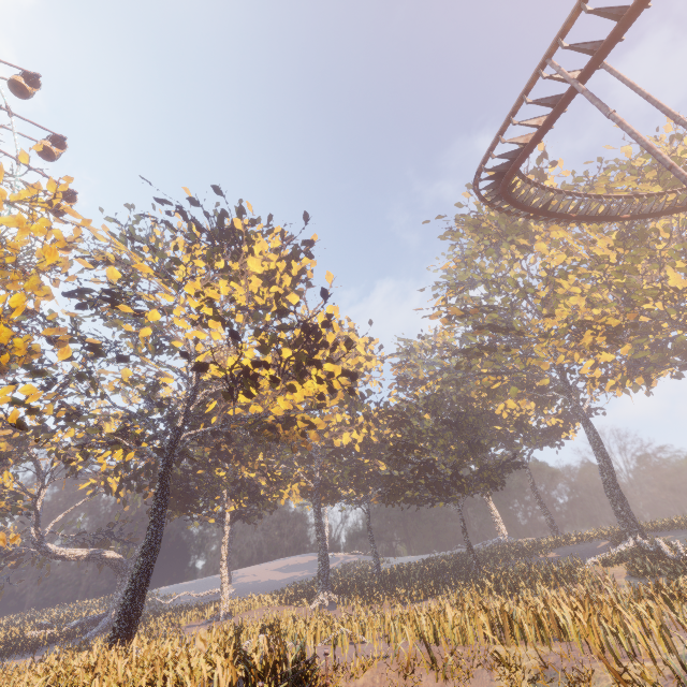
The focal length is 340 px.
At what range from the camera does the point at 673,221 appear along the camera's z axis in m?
31.3

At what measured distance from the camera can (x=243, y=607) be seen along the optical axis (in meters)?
40.1

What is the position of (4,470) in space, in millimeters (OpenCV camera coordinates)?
(-37250, 13991, 37781)

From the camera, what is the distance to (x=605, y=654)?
374 inches

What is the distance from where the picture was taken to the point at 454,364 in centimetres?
4000

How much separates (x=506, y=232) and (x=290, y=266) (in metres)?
25.6

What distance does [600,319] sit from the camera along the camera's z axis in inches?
1169

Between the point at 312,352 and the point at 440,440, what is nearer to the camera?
the point at 312,352

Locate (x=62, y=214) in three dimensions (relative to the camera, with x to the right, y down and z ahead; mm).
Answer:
(-25588, -11791, 31312)

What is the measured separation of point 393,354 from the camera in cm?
6756

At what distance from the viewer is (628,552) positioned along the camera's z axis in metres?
28.6

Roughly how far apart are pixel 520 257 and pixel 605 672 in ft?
137

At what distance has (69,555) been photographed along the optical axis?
41594mm

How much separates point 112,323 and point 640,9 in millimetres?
30838

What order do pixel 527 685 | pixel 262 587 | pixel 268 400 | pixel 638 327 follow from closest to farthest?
pixel 527 685
pixel 268 400
pixel 638 327
pixel 262 587

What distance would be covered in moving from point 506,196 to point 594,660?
18.8 metres

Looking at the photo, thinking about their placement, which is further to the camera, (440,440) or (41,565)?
(41,565)

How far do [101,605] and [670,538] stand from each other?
282ft

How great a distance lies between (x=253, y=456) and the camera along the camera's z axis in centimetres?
4228

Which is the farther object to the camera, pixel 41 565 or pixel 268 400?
pixel 41 565

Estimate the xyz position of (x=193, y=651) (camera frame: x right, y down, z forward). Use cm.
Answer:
(-580, 1191, 1330)

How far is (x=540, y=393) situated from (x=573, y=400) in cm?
959

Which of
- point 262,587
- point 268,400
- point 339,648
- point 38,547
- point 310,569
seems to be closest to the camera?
point 339,648
